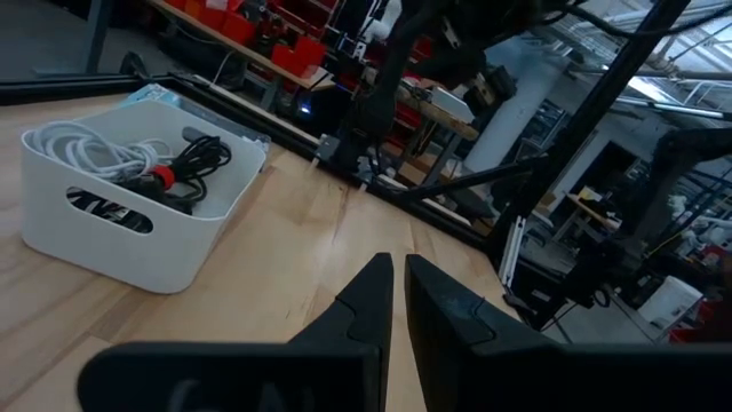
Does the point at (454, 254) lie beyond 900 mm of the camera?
No

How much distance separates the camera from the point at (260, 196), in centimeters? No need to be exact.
48

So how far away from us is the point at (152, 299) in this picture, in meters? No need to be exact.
0.26

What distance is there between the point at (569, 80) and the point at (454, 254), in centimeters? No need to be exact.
425

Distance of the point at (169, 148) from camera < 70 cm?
Yes

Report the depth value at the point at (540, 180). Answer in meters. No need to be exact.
0.66

